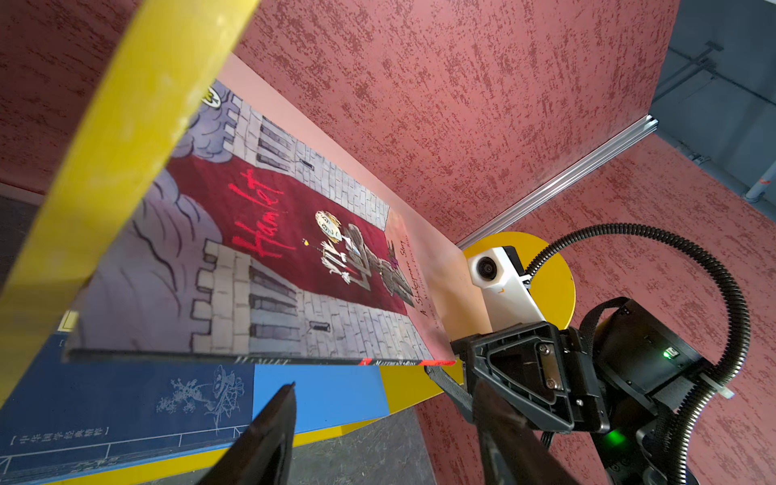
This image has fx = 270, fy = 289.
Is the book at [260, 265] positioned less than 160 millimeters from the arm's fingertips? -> Yes
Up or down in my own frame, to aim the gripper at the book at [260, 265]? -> Up
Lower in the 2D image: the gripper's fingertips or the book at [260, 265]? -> The gripper's fingertips
